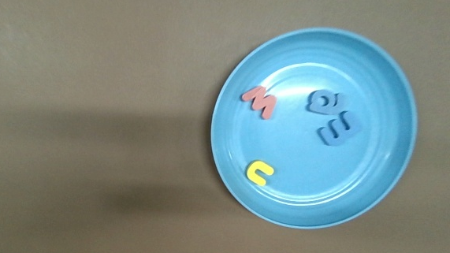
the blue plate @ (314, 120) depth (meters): 0.311
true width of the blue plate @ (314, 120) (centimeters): 19.5
